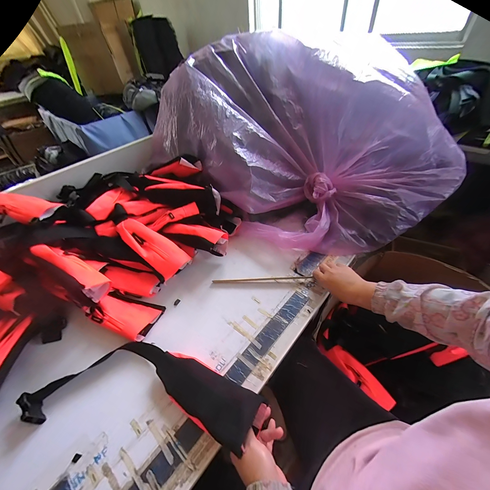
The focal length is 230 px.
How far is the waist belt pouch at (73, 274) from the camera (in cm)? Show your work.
Edge pixels: (31, 247), (104, 296)
True size: about 20.8 cm
Size in pixels = sqrt((104 - 31)^2 + (296 - 247)^2) = 88 px
Depth = focal length * true size / size in pixels = 230 * 20.8 / 88 = 54.4 cm
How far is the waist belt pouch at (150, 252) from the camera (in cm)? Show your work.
Edge pixels: (124, 220), (177, 271)
True size: about 20.5 cm
Size in pixels = sqrt((177 - 124)^2 + (271 - 220)^2) = 74 px
Depth = focal length * true size / size in pixels = 230 * 20.5 / 74 = 63.7 cm
